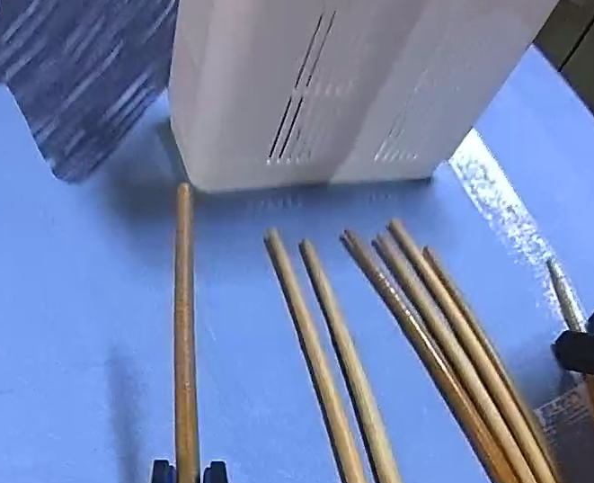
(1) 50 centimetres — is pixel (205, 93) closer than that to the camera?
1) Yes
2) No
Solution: 1
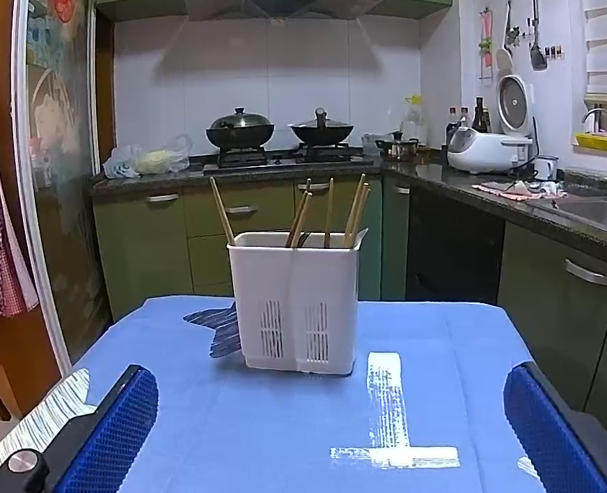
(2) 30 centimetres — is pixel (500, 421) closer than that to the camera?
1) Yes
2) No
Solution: 2
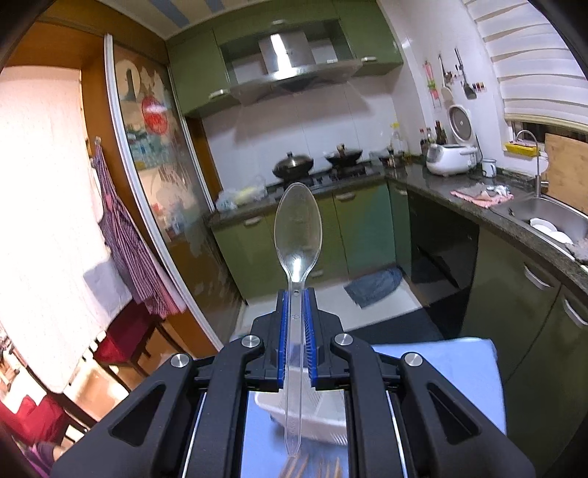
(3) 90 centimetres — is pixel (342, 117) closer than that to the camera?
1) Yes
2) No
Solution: 2
